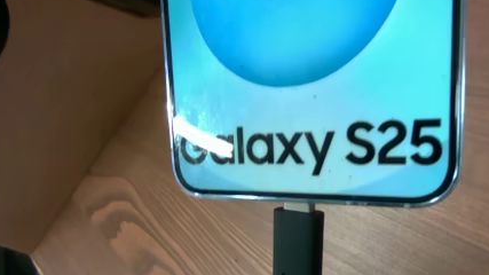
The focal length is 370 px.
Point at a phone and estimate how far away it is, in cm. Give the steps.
Pixel: (316, 67)
Edge pixels: (167, 94), (463, 94)
Span in pixels = 463 - 167 = 296 px
Physical span ≈ 6.4 cm
Depth = focal length · physical span / span in pixels = 370 · 6.4 / 296 = 8.0 cm
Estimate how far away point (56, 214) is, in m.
0.770
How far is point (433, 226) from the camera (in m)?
0.373
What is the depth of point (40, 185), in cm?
73.3
